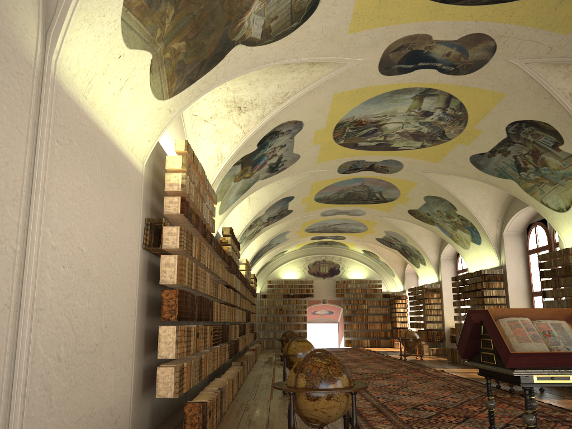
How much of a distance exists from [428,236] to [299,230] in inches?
293

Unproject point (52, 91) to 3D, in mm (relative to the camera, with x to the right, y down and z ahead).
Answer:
(-2144, -1215, 4542)

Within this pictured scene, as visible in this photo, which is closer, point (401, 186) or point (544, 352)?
point (544, 352)

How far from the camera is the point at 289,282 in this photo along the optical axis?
119 feet

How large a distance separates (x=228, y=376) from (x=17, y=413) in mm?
8724

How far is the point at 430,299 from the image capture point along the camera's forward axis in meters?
27.2

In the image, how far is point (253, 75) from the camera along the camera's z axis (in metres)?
10.4

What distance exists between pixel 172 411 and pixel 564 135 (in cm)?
1143

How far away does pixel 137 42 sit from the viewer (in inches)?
232

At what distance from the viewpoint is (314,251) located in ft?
124

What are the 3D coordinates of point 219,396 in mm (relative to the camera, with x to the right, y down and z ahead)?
(-1215, 3128, 9012)

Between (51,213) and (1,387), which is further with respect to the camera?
(51,213)

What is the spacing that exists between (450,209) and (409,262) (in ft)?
36.1

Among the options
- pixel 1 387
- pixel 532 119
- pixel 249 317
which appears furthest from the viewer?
pixel 249 317

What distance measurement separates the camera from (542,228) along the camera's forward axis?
1869cm

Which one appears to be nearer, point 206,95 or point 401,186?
point 206,95

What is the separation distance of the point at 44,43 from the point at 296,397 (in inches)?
192

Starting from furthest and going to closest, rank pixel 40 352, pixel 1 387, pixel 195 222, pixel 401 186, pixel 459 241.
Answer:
pixel 459 241 → pixel 401 186 → pixel 195 222 → pixel 40 352 → pixel 1 387

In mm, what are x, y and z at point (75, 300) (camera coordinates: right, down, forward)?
(-2148, 775, 5059)

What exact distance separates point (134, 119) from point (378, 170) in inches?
530

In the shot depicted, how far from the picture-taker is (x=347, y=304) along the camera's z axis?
3696 cm

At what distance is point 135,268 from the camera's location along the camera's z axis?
7.18m

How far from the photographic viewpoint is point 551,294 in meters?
14.8
